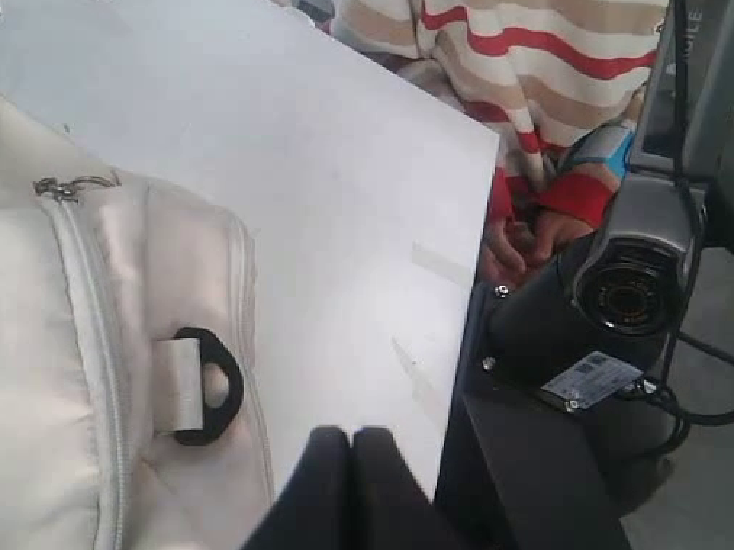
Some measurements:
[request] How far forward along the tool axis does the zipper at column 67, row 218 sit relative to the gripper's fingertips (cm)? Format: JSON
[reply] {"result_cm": 13.1}
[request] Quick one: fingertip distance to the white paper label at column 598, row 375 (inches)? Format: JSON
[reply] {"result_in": 15.7}
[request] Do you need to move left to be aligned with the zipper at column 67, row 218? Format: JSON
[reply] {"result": true}
